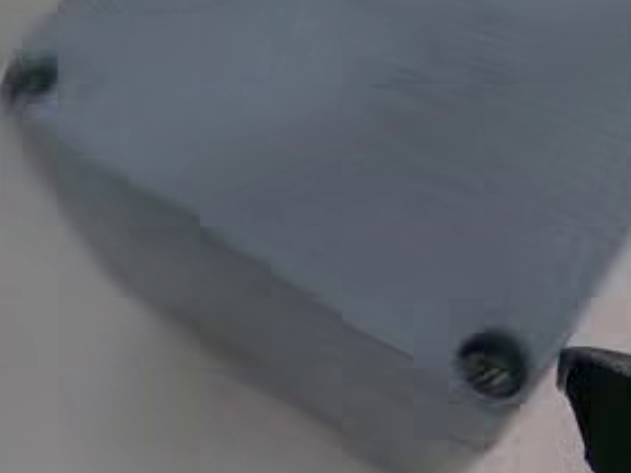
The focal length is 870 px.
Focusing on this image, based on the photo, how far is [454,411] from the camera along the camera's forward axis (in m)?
0.110

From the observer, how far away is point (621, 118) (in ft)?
0.383

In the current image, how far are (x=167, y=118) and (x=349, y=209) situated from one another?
0.091 ft

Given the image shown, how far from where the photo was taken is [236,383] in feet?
0.541

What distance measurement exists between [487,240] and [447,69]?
2.5cm

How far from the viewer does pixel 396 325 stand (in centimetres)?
10.4

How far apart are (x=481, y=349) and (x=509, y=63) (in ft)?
0.131

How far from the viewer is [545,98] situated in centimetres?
11.8

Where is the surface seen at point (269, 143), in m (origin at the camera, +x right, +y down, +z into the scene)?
(-0.006, -0.012, 0.115)

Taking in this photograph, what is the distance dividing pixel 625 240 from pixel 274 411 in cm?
7.6

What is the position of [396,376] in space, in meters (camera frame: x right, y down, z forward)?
(0.010, 0.018, 0.112)

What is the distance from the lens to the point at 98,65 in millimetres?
121

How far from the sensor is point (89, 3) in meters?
0.126

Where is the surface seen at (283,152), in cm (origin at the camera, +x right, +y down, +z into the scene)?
(-0.4, -1.1, 11.4)

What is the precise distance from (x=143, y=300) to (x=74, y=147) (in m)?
0.061

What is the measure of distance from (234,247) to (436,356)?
2.8 cm

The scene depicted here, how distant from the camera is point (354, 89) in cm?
11.8

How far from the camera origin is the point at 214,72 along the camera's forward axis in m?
0.120
